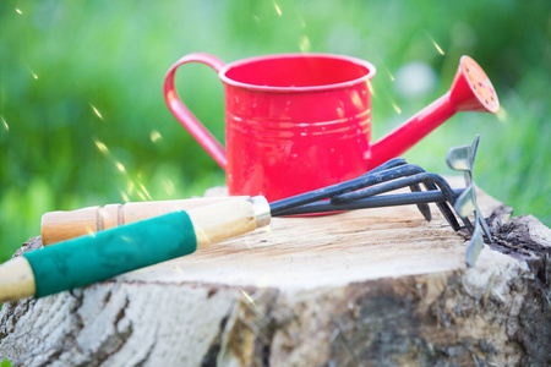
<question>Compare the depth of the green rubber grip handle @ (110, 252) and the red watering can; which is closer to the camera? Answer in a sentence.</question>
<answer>Measured from the camera, the closer of the green rubber grip handle @ (110, 252) and the red watering can is the green rubber grip handle.</answer>
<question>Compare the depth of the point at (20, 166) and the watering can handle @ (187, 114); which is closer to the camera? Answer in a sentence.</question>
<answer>Measured from the camera, the closer of the point at (20, 166) and the watering can handle @ (187, 114) is the watering can handle @ (187, 114).</answer>
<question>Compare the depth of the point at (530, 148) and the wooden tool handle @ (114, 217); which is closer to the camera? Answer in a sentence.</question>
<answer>Measured from the camera, the closer of the point at (530, 148) and the wooden tool handle @ (114, 217) is the wooden tool handle @ (114, 217).</answer>
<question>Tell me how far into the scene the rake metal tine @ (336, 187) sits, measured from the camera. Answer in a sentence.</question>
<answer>The depth at the rake metal tine @ (336, 187) is 24.2 in.</answer>
